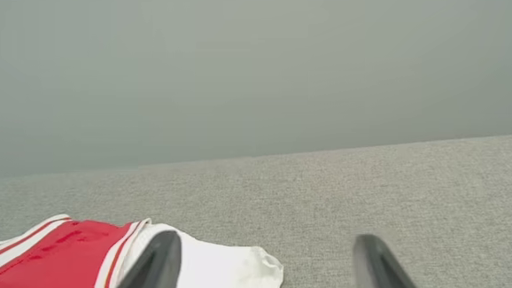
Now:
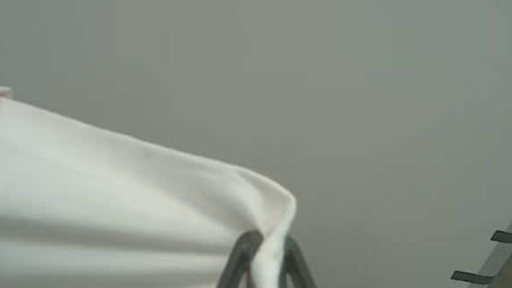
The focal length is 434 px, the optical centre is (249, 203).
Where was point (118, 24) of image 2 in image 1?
out of view
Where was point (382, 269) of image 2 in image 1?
out of view
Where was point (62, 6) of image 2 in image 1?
out of view
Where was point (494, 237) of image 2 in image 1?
out of view
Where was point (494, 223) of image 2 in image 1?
out of view
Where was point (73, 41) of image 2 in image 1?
out of view
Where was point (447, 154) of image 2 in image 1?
out of view
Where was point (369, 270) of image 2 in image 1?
out of view
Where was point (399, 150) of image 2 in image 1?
out of view
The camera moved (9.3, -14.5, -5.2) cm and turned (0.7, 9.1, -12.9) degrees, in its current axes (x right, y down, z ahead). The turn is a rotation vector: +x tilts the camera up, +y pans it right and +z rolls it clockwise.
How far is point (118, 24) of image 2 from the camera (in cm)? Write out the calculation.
Match in image 1: out of view, so can't triangulate
Depth ≈ 50.9 cm
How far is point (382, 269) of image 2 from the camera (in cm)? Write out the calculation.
Match in image 1: out of view, so can't triangulate
Depth ≈ 70.2 cm
